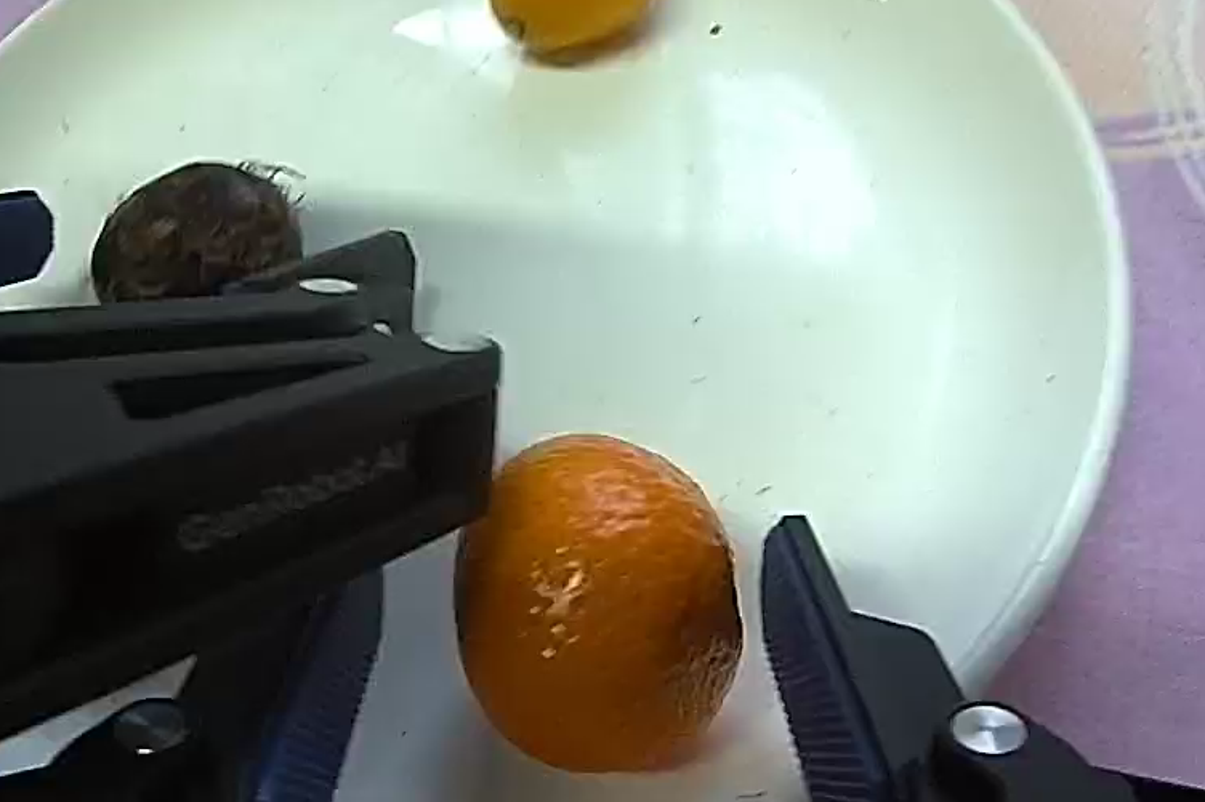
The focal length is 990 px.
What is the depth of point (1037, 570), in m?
0.114
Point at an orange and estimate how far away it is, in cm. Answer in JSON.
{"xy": [598, 604], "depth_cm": 10.8}
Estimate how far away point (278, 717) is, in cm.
8.0
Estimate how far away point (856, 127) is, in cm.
20.1
